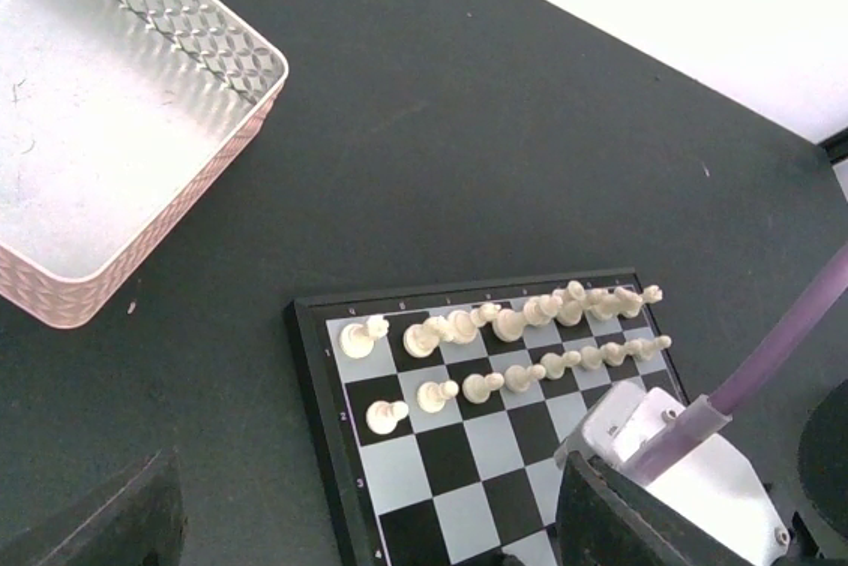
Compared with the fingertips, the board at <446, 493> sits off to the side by 3 cm to the right.
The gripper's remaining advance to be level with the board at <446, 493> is 15 cm.
